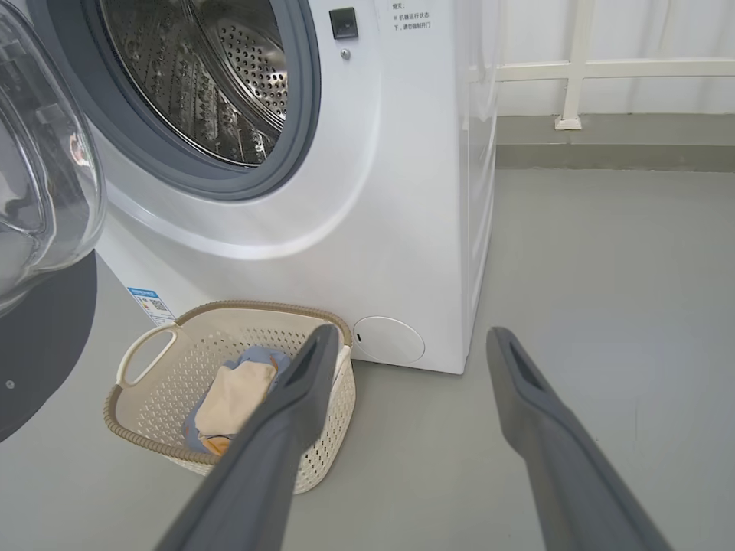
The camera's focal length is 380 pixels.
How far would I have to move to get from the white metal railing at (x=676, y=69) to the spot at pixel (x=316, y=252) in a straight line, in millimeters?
1015
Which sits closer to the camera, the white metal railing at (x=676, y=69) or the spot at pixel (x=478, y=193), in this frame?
spot at pixel (x=478, y=193)
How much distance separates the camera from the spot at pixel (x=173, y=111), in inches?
20.4
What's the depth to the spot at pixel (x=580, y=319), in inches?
23.2
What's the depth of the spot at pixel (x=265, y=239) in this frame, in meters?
0.504
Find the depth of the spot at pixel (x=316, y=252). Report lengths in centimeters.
46.4
